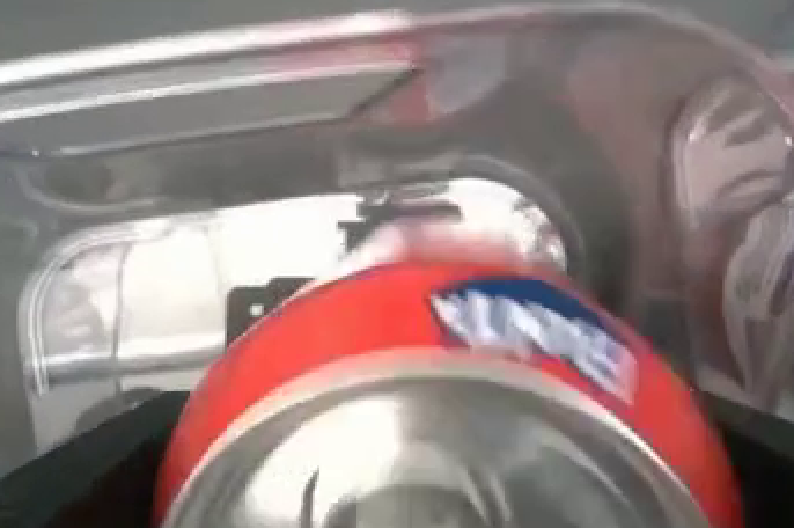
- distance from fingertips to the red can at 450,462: 37 mm.
